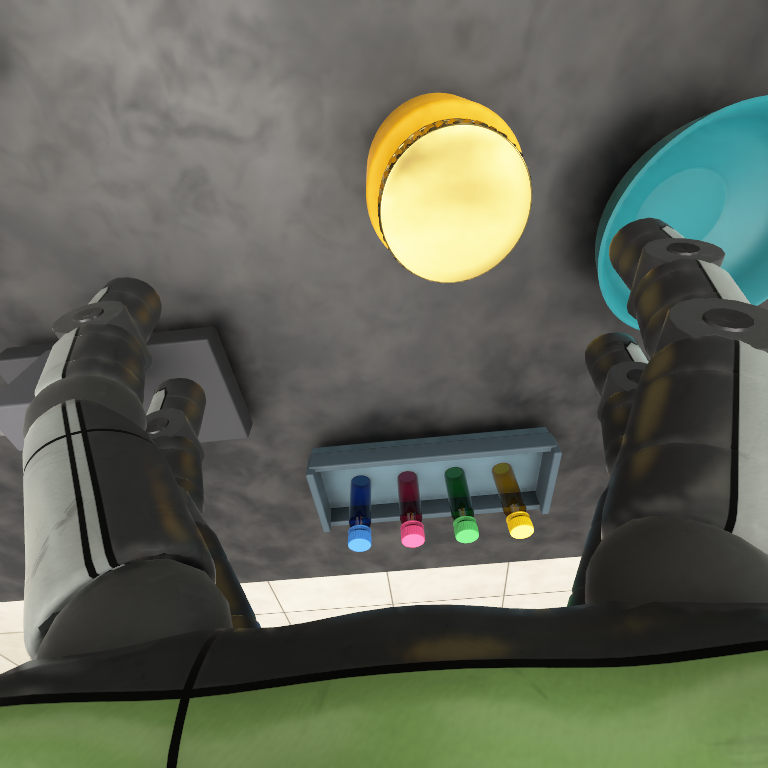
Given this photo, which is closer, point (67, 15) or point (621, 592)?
point (621, 592)

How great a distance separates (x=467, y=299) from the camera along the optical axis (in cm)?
35.1

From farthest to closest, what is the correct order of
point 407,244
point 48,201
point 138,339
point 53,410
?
point 48,201 > point 407,244 > point 138,339 > point 53,410

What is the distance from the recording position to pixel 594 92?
0.874 feet

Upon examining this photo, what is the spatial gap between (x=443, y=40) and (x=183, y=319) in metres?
0.27

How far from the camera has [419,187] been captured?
8.00 inches

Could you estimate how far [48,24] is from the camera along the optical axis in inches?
9.46

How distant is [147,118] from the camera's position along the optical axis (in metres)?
0.27

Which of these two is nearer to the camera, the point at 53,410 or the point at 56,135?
the point at 53,410

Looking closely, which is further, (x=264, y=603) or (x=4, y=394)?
(x=264, y=603)

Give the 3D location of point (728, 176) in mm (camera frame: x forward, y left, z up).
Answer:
(291, -238, 143)

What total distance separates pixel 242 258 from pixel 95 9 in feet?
0.50

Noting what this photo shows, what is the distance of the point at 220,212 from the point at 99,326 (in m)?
0.24

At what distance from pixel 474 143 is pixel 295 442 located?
0.33 meters

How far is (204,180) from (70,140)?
0.08 m

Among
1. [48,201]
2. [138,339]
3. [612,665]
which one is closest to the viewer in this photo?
[612,665]

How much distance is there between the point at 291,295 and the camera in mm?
345

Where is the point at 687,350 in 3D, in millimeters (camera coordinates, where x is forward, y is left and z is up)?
(67, -48, 5)

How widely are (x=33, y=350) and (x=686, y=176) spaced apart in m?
0.51

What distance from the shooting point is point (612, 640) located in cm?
3.4

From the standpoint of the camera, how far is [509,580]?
7.118 ft

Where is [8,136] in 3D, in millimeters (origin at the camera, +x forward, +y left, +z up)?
(272, 243, 160)

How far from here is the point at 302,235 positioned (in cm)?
31.6
